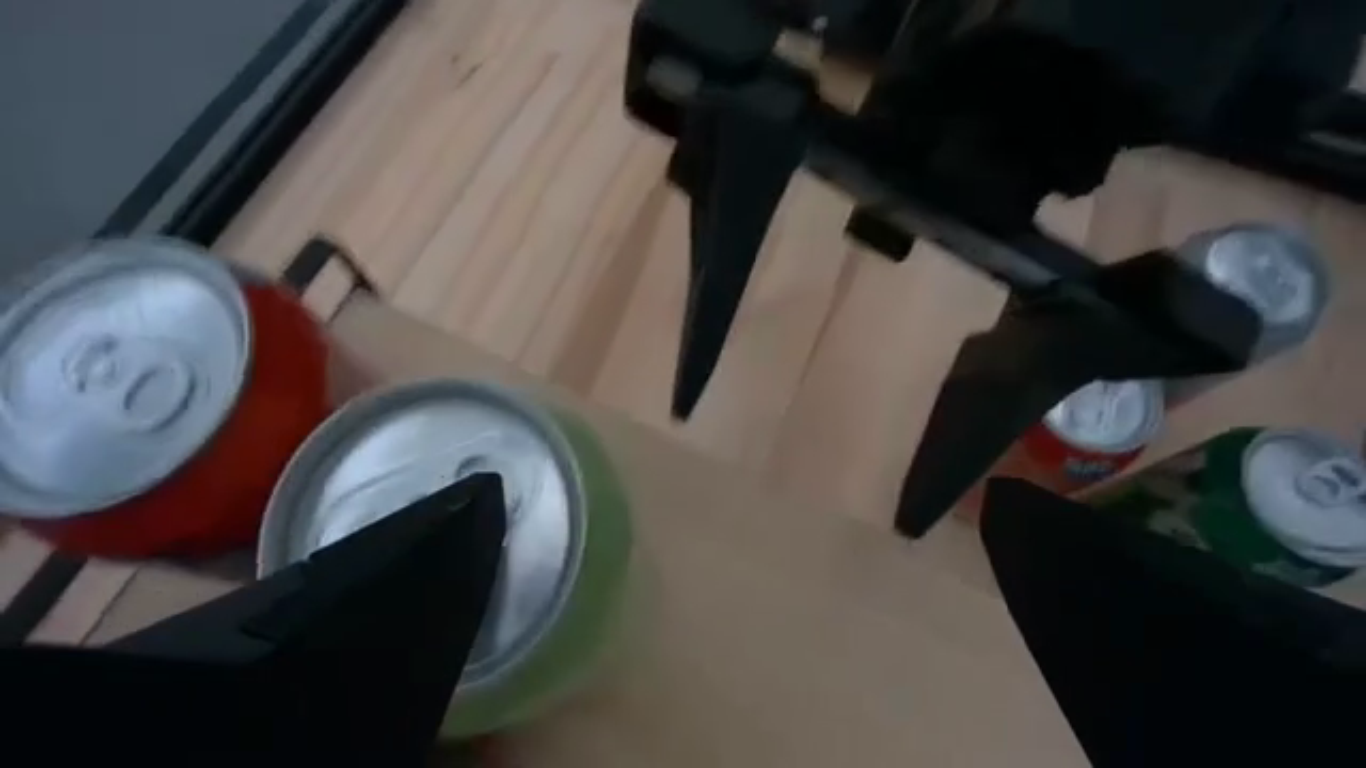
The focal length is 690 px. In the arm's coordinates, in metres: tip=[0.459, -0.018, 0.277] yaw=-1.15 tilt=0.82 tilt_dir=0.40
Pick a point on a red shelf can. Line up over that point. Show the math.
Red shelf can: pixel (129, 406)
Spot straight below the gripper: (711, 626)
Error right in the image ≈ -0.109 m
Error up in the image ≈ 0.019 m
Image right, in the arm's axes = (cos(yaw), sin(yaw)) = (cos(-1.15), sin(-1.15)) = (0.408, -0.913)
Image up, in the arm's axes = (-sin(yaw), cos(yaw)) = (0.913, 0.408)
Move = error right × image right + error up × image up = -0.109 × (0.408, -0.913) + 0.019 × (0.913, 0.408) = (-0.027, 0.107) m
Goal = tip + move = (0.459, -0.018) + (-0.027, 0.107) = (0.432, 0.089) m
Distance to move = √((-0.027)² + 0.107²) = 0.110 m
Lined up already (within 0.02 m)? 0.110 ≥ 0.02, so no
